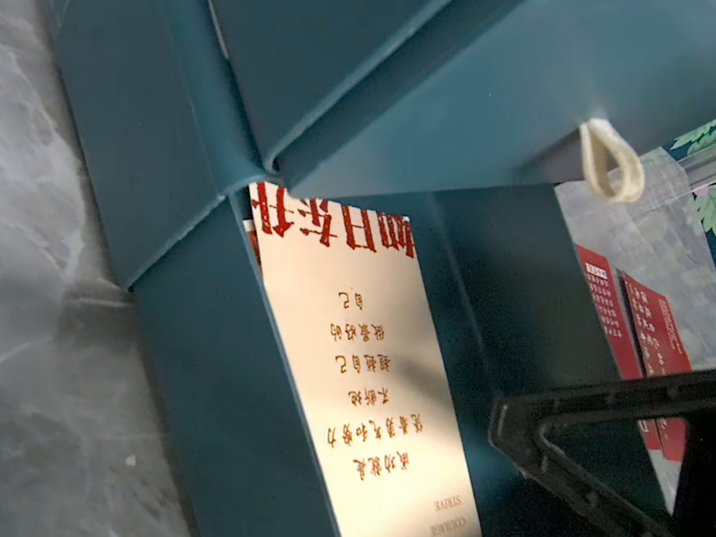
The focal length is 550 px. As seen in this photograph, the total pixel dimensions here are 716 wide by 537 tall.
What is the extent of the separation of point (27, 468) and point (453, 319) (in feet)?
0.64

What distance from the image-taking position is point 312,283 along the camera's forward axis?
21.2 centimetres

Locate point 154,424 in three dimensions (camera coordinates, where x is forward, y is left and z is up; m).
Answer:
(0.162, 0.063, -0.045)

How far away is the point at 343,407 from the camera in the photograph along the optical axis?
20.6cm

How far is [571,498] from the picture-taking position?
16.2 centimetres

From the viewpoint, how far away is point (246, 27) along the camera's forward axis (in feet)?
0.37

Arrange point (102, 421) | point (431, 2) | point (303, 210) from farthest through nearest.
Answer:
point (303, 210) > point (102, 421) > point (431, 2)

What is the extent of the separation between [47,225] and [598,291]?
391 millimetres

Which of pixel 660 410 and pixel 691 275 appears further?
pixel 691 275

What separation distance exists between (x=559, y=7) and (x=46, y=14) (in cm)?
17.0

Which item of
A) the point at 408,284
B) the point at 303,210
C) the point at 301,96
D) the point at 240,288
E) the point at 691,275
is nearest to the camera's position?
the point at 301,96

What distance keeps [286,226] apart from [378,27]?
0.12m

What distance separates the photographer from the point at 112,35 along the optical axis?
0.478 feet

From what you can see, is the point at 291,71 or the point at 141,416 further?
the point at 141,416

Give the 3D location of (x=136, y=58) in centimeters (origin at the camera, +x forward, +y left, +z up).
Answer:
(13.9, 5.7, 5.0)

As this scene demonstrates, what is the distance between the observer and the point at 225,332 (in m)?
0.14

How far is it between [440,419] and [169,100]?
171 mm

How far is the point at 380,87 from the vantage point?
99 millimetres

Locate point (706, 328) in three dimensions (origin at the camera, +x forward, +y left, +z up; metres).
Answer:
(0.617, -0.361, -0.061)

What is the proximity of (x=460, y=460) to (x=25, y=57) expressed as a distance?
0.22 meters

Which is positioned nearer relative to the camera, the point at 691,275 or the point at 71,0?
the point at 71,0

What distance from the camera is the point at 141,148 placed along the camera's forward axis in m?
0.14

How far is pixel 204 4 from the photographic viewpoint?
123mm
